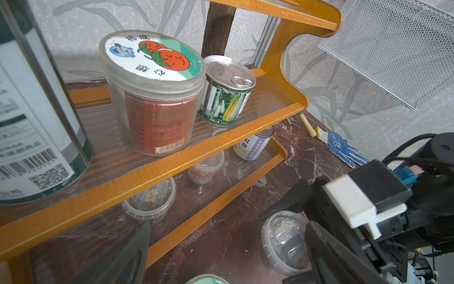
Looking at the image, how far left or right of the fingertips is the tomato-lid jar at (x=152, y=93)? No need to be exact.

Maybe 6 cm left.

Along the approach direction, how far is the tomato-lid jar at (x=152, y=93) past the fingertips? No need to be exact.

About 6 cm.

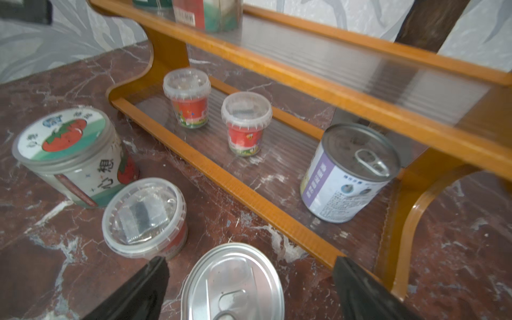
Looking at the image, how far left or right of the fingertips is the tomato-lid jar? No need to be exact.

Maybe 18 cm left.

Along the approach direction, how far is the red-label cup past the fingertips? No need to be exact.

About 21 cm.

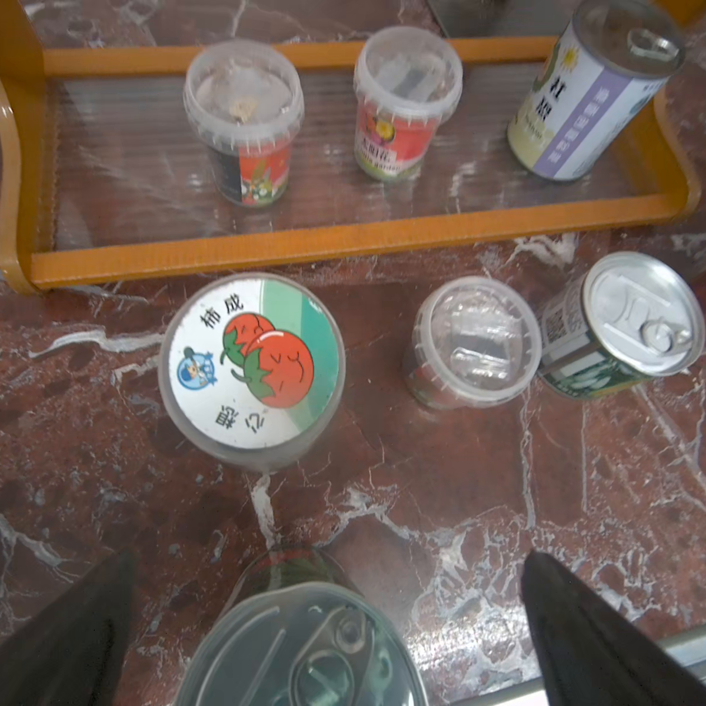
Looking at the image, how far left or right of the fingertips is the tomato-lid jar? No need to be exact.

Maybe 3 cm left.

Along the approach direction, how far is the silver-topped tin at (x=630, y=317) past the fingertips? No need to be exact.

About 16 cm.

